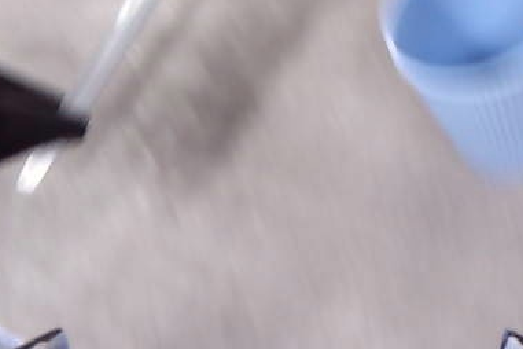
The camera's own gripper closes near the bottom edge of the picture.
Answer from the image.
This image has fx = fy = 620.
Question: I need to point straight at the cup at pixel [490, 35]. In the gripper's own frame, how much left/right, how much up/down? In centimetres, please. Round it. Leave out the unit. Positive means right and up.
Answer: [10, 5]

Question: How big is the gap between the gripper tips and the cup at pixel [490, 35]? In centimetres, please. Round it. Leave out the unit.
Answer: 24

